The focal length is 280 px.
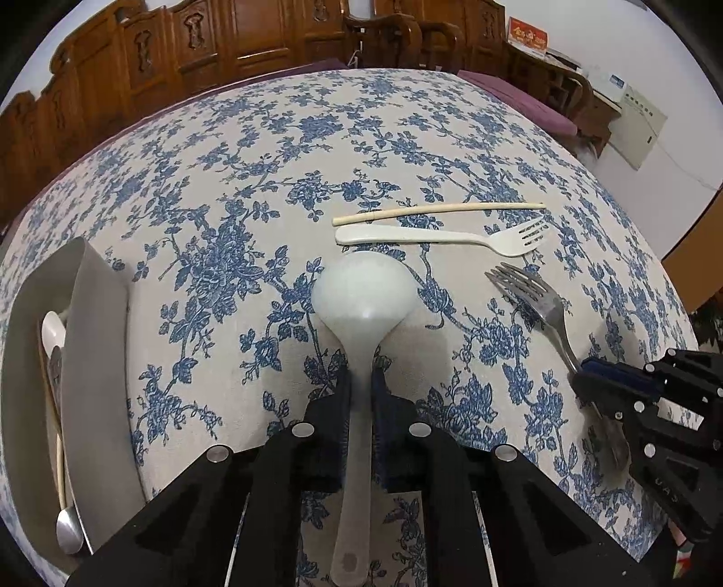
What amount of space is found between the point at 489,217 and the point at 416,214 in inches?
2.37

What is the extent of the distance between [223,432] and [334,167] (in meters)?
0.208

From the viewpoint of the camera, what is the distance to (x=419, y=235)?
0.567 ft

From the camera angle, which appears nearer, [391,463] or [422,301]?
[391,463]

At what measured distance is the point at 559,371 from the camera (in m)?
0.135

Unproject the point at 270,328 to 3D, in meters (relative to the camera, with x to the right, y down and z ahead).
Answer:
(-0.048, 0.012, 0.143)

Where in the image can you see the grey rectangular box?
(95, 361)

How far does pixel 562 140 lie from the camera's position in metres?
0.692

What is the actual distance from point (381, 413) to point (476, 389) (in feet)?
0.223

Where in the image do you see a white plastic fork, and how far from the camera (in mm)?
(434, 237), 173 mm

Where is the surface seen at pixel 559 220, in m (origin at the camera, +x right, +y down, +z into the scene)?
(0.183, -0.080, 0.199)

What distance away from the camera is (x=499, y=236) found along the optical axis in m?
0.179

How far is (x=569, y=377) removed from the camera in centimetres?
13.3

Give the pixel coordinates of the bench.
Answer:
(260, 34)

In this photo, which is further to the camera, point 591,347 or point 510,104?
point 510,104

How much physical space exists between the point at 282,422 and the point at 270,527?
7.9 cm

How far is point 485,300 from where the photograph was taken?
156mm

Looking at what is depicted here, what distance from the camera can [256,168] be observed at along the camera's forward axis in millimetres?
213

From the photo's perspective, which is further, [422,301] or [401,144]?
[401,144]

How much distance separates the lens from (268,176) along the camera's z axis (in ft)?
0.677

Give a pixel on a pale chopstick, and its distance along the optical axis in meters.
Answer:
(438, 208), 0.189 meters

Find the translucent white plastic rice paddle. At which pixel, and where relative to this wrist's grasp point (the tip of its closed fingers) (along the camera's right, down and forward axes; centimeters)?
[363,294], offset (0.2, -4.1, -0.1)
